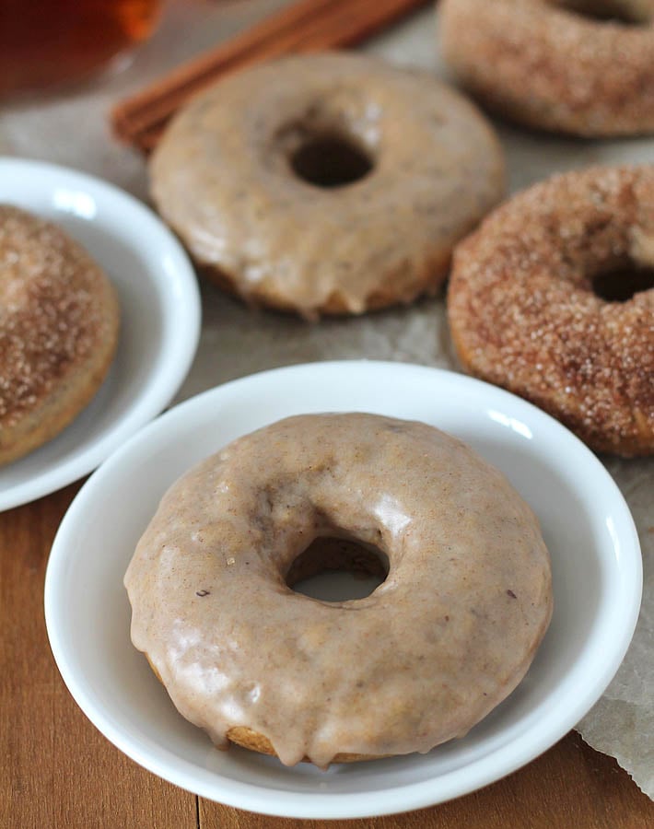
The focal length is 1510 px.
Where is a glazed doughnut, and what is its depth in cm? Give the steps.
Location: (339, 646)
Edge pixels: (133, 605), (549, 576)
Apparent size = √((549 - 133)² + (605 - 576)²) = 417 px
Real size ≈ 8.0 cm
Distance = focal length × real size / apparent size = 1510 × 8.0 / 417 = 29.0 cm
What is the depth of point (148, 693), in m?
0.301
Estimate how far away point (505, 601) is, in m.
0.288
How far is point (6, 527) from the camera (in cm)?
34.9
